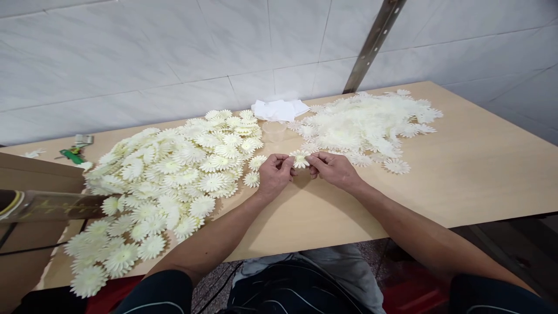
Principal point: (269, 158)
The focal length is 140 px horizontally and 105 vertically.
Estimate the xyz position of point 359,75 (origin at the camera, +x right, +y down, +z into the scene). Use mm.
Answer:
(327, -400, 494)

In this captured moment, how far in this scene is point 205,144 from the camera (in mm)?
362

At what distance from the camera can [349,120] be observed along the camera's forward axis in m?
0.377

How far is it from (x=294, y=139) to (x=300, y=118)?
13.5 cm

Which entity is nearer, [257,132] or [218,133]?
[218,133]

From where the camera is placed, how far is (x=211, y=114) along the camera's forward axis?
20.10 inches

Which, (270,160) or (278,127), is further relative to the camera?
(278,127)

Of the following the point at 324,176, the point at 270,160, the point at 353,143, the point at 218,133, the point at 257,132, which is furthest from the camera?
the point at 257,132

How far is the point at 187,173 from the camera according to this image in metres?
0.326

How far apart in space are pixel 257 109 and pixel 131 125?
0.539 metres

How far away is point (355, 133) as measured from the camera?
373 mm

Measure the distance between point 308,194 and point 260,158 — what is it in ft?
0.591

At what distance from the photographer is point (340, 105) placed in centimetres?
46.6

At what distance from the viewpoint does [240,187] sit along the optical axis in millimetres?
365

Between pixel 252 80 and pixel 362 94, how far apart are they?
41.8 centimetres

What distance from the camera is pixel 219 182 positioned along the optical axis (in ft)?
1.099

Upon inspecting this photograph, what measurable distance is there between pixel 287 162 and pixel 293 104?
36.7 cm

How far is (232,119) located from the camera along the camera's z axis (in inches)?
19.35

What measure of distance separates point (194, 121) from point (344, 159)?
50.4 centimetres

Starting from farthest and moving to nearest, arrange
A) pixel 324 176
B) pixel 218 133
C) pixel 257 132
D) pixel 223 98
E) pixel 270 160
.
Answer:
1. pixel 223 98
2. pixel 257 132
3. pixel 218 133
4. pixel 270 160
5. pixel 324 176

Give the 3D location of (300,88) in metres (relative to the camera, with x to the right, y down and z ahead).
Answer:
(0.119, -0.356, 0.520)

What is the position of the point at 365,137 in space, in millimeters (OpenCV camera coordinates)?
(264, -74, 371)

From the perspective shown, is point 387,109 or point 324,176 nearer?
point 324,176
